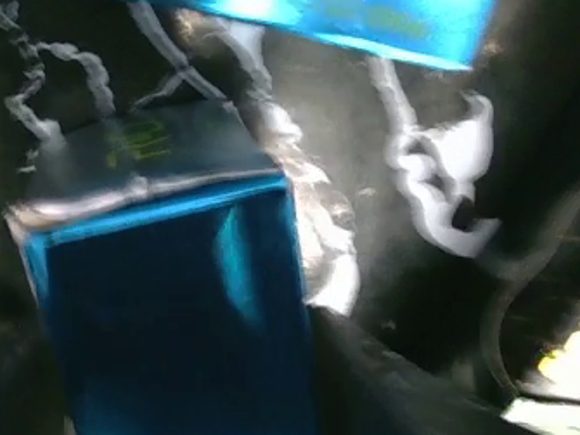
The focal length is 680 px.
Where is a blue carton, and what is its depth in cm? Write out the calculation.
Location: (154, 220)
Edge pixels: (69, 397), (311, 365)
Span in the image = √((311 − 69)² + (397 − 365)²) = 244 px
Actual span ≈ 3.7 cm
Distance = focal length × actual span ÷ span in the image = 680 × 3.7 ÷ 244 = 10.3 cm
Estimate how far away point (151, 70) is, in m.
0.135
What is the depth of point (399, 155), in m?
0.149
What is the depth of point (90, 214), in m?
0.095
